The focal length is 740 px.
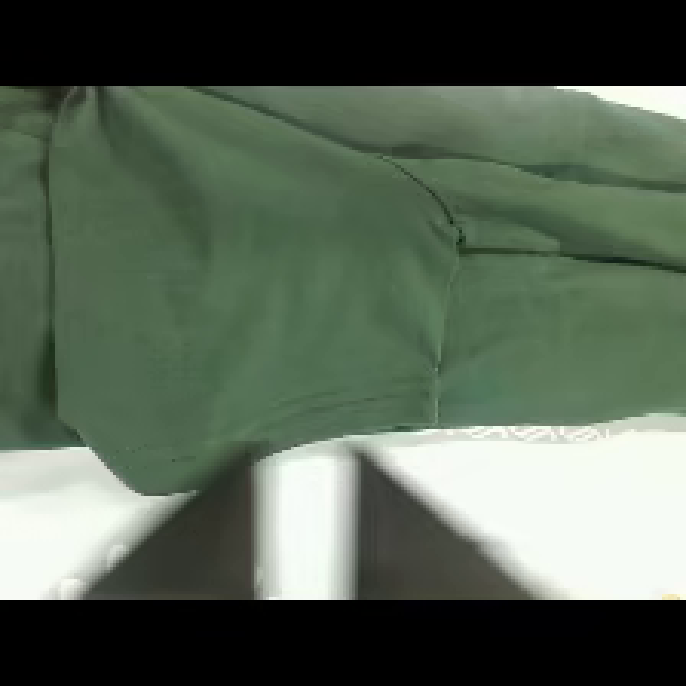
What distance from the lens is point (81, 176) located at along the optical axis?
0.282 meters

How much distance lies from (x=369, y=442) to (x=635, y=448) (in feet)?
0.593

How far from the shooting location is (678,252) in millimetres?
377

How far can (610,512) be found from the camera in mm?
424

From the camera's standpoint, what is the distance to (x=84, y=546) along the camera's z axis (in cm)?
29.5

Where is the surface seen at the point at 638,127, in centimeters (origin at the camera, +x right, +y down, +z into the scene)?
(16.9, -12.1, 39.0)

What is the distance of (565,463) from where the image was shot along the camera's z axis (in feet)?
1.339

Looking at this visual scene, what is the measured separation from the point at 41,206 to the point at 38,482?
106 millimetres

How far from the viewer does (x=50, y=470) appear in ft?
0.950

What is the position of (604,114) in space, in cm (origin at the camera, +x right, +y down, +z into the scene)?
(14.8, -12.5, 38.2)

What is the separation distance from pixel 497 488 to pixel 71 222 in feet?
0.815

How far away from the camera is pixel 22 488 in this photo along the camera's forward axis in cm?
28.5

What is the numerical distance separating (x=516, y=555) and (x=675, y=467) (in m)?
0.129

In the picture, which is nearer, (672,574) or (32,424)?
(32,424)

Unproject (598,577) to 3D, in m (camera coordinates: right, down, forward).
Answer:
(0.159, 0.127, 0.421)

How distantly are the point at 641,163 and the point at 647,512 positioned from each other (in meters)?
0.203

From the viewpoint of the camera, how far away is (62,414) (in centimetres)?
28.2

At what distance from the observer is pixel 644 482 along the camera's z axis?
43.6 cm

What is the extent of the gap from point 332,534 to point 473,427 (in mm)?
92

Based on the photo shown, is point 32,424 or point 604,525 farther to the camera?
point 604,525

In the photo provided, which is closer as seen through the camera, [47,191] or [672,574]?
[47,191]
